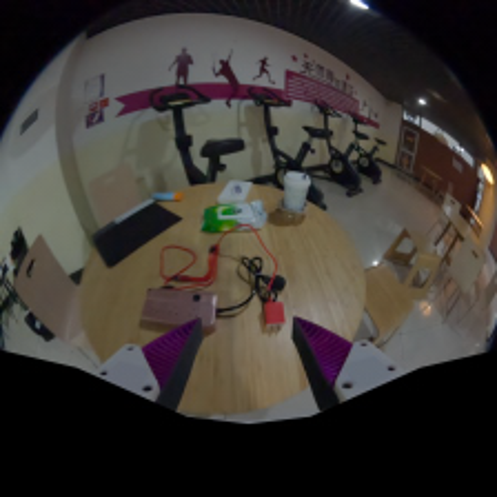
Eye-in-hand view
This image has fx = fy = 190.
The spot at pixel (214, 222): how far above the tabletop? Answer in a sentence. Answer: It's 2.8 cm up.
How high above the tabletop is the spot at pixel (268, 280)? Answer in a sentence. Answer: It's 2.5 cm up.
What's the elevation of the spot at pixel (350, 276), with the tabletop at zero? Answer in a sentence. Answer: It's 0.0 cm up.
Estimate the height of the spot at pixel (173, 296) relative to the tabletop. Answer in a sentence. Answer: Its height is 3.1 cm.
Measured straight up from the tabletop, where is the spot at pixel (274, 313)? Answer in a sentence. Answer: Its height is 2.6 cm.
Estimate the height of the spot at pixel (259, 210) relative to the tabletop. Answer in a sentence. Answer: Its height is 4.3 cm.
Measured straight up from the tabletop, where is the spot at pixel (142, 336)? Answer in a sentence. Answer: Its height is 0.0 cm.
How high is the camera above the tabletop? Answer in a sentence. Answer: The camera is at 36.7 cm.
